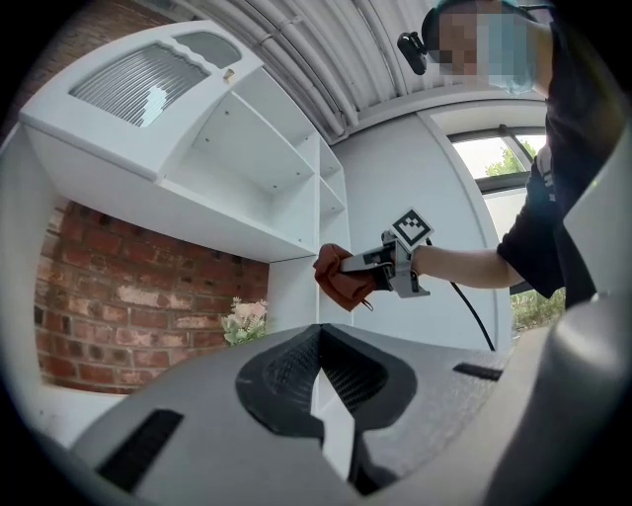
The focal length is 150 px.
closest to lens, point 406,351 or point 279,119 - point 406,351
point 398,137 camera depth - 109 cm
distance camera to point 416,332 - 73 cm
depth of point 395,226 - 25 cm
